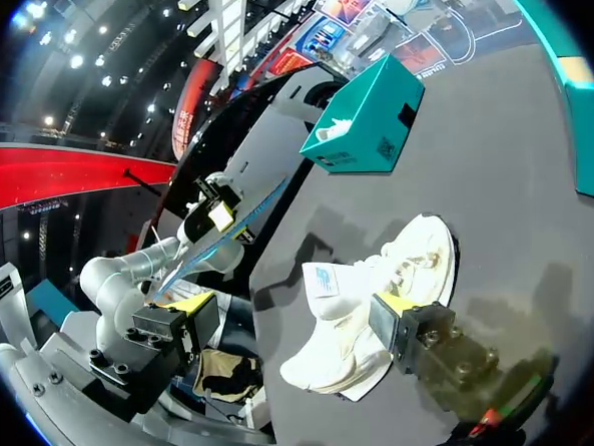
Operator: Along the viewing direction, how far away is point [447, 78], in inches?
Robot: The camera is 13.5 in from point [447, 78].
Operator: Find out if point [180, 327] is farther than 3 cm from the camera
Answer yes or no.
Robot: Yes
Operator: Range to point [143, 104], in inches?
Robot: It's 163.9 in away.
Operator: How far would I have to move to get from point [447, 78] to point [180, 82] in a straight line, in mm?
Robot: Estimated: 7069 mm.
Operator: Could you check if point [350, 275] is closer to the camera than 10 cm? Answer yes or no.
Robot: No
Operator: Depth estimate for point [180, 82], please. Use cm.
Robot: Somewhere near 472.3 cm.
